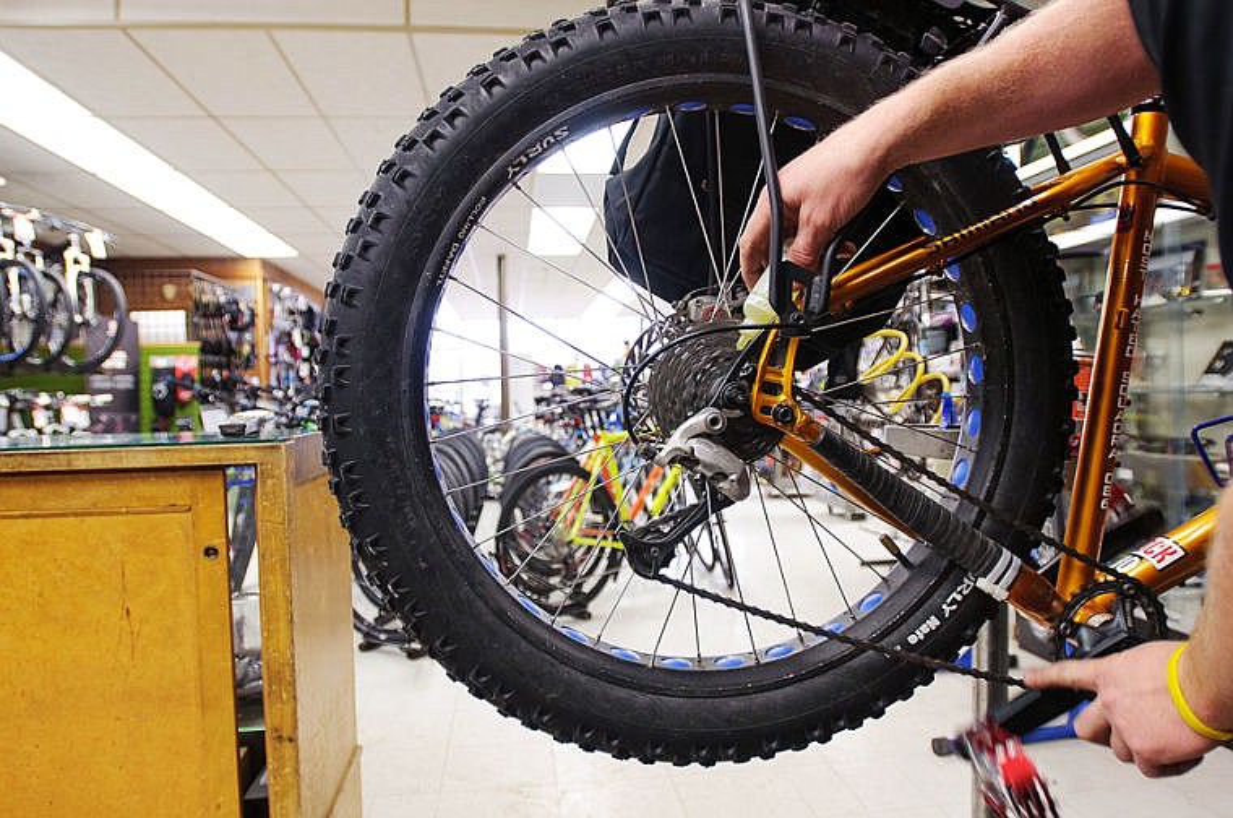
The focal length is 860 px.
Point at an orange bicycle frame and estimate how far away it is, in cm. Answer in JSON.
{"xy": [1108, 354], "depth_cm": 77.9}
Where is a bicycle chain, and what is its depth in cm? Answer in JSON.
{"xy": [883, 646], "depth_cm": 72.7}
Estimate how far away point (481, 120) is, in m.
0.68
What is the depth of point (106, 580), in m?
0.89
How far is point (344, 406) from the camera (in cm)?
67.5
